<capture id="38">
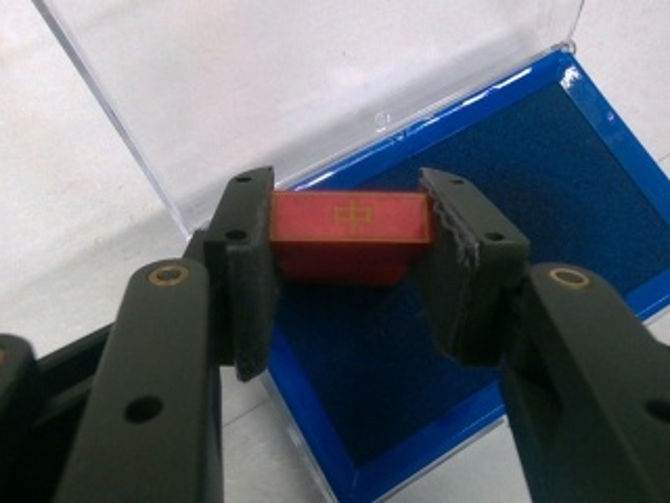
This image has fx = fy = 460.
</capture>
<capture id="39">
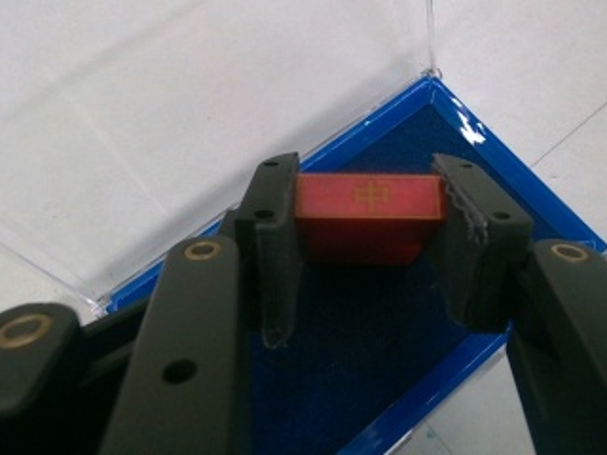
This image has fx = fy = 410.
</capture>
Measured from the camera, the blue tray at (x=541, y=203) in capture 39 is 0.13m away.
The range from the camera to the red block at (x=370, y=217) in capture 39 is 0.10m.
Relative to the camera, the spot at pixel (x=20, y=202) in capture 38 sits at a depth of 0.14m.
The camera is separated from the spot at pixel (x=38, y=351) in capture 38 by 0.13m.
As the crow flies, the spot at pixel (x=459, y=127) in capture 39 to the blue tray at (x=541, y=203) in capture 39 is 0.04m.
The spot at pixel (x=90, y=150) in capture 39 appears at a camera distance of 0.16m.
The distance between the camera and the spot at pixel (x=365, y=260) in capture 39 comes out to 0.12m.
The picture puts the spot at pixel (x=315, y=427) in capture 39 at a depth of 0.11m.
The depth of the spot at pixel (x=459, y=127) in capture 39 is 0.14m.
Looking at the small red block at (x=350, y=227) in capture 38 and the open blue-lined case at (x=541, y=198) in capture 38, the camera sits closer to the small red block.
